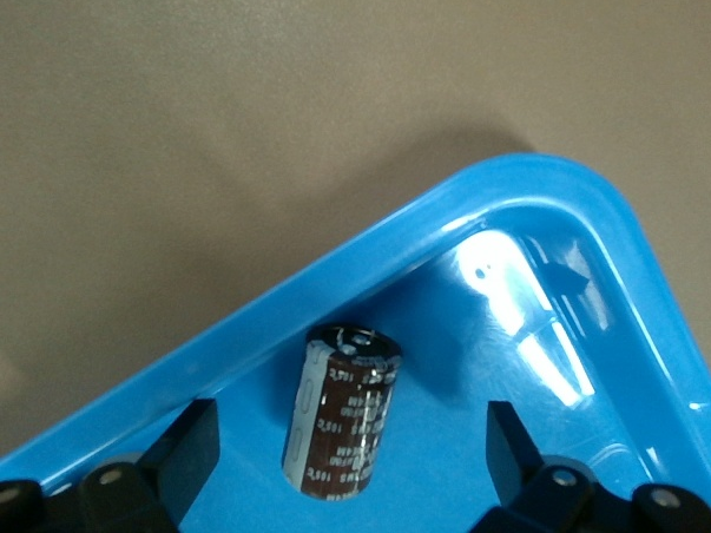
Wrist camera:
In gripper coordinates, the vertical delta from the gripper's pointing axis to the capacitor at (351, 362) is 3.6 centimetres up.
